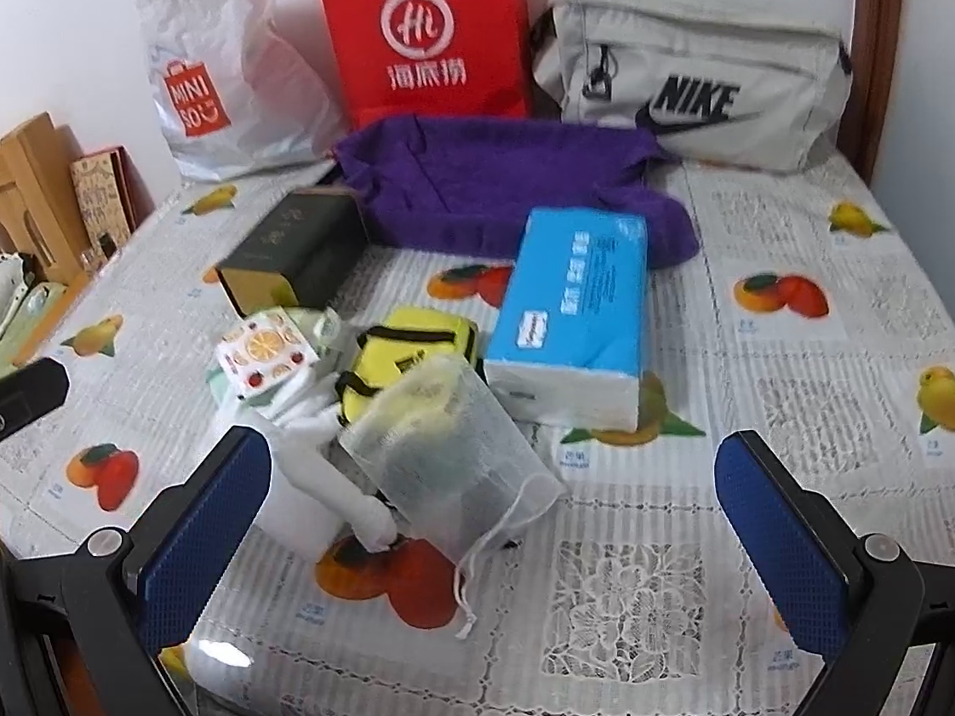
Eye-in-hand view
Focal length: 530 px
Suppose the left side of the image were blacked out. Would the fruit-print packet at column 265, row 353 be hidden?
=> yes
If the arm adds an item to the left end of the row formed by the fruit-print packet at column 265, row 353 and the blue tissue pack, which one does it go next to, the fruit-print packet at column 265, row 353 or the blue tissue pack?
=> the fruit-print packet
